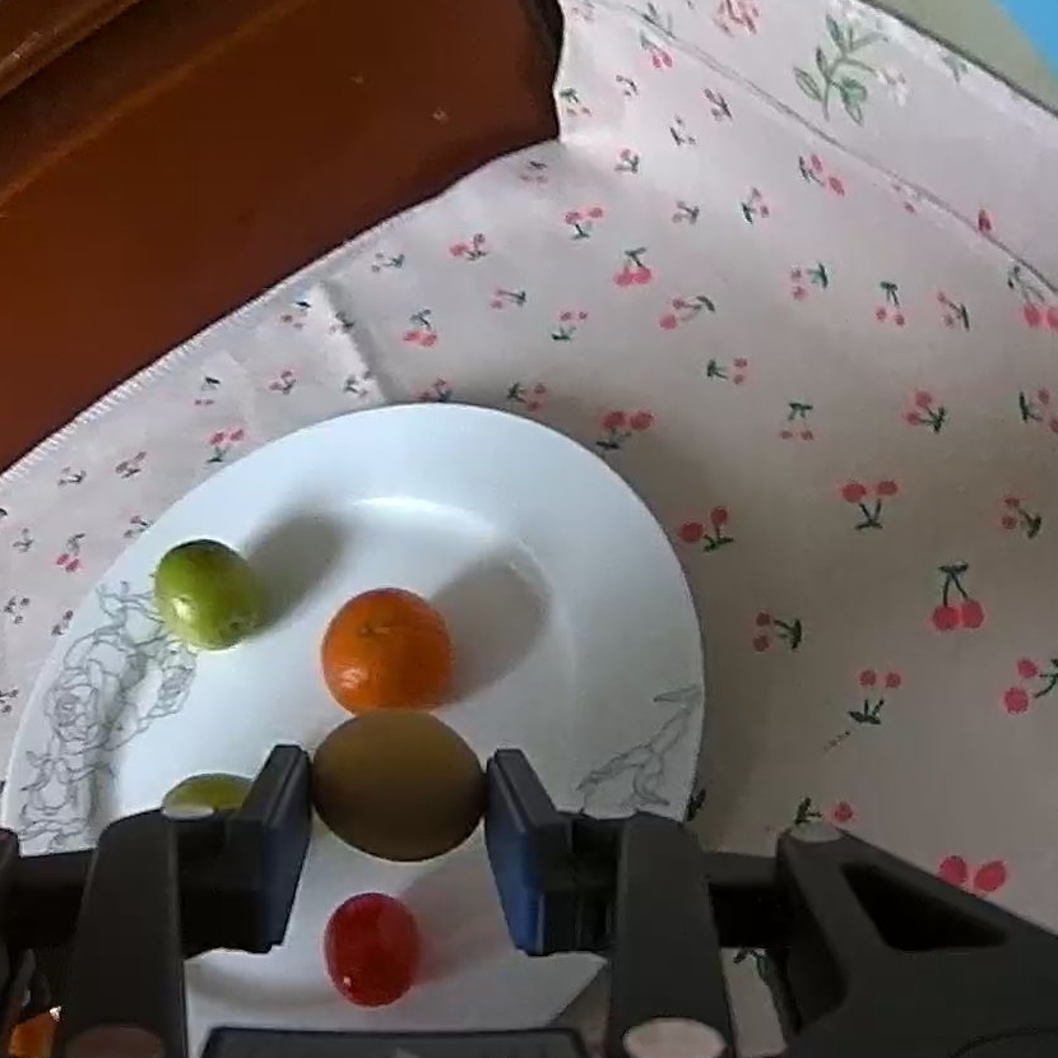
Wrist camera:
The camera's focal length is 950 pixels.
Q1. If you read the image row by row starting at the top edge, which of the red tomato seen at (374, 936) or the orange seen at (388, 654) comes up first?
A1. the orange

Q2. Which way should I push the orange seen at (388, 654) to get it farther from the green lime seen at (210, 595): right or left, from the camera's view?
A2. right

Q3. To swap the places of the green lime seen at (210, 595) and the red tomato seen at (374, 936), which way in the image must the red tomato seen at (374, 936) move, right or left?
A3. left

